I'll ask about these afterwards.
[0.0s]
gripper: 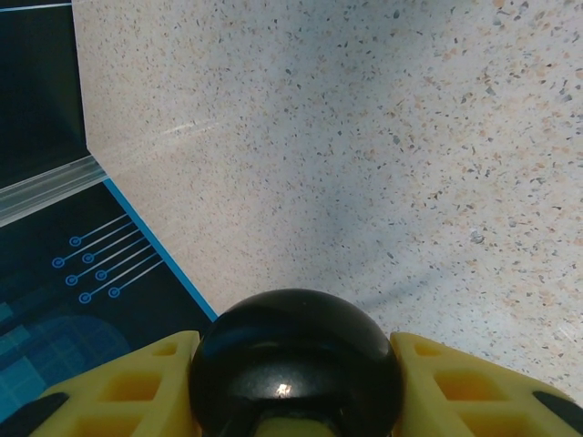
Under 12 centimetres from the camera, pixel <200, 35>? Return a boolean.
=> False
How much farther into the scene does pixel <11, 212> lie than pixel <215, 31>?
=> Around 31.1 centimetres.
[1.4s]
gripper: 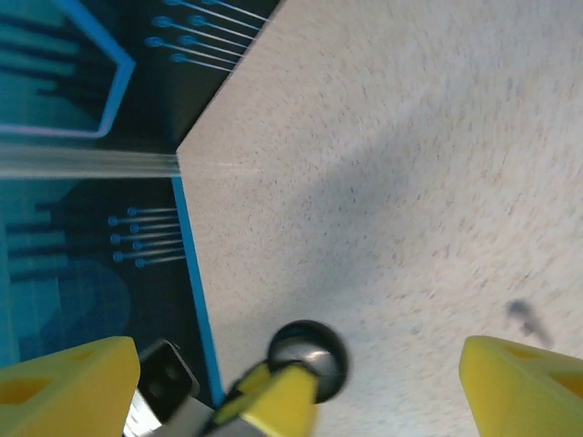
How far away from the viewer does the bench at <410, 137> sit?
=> Around 32.3 centimetres.
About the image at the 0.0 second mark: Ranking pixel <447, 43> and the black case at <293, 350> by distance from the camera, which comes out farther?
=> Pixel <447, 43>.
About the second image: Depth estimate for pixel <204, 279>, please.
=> Around 69.2 centimetres.
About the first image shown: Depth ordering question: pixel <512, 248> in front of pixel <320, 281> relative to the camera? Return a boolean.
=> True
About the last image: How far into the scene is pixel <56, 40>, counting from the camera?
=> Around 44.0 centimetres.
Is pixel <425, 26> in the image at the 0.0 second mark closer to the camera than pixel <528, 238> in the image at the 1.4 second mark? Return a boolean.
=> True
